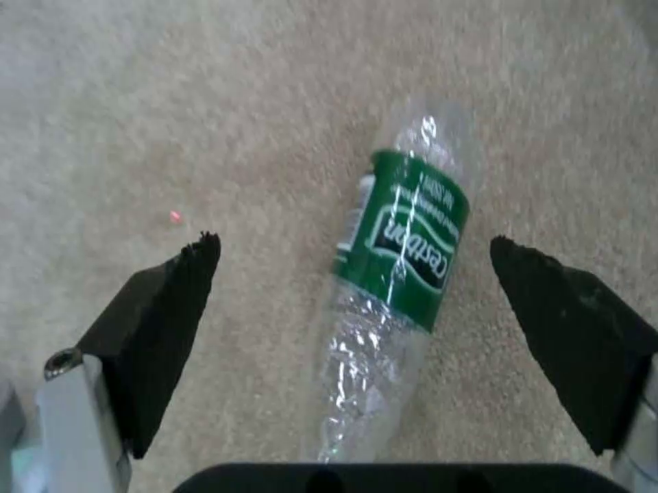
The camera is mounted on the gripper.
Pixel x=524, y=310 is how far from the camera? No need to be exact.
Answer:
4 inches.
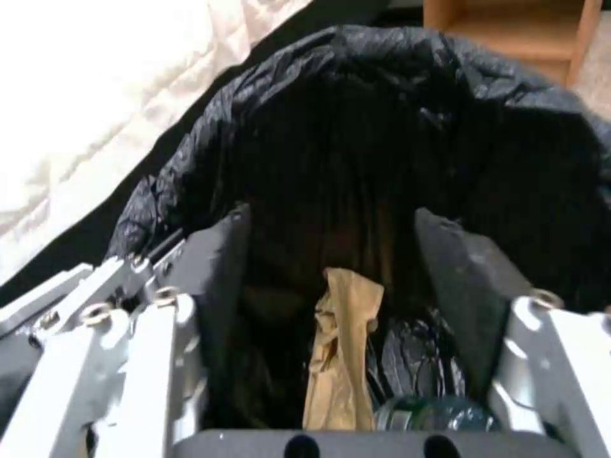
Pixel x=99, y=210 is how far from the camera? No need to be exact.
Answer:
18 inches.
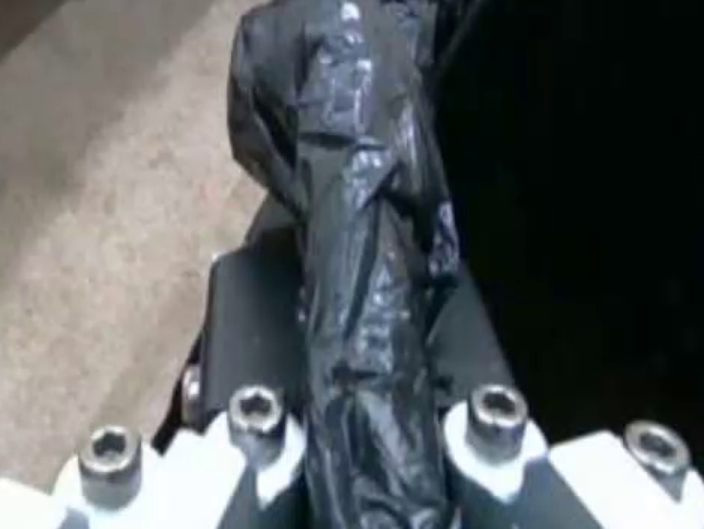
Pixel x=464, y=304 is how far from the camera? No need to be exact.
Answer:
4 inches.
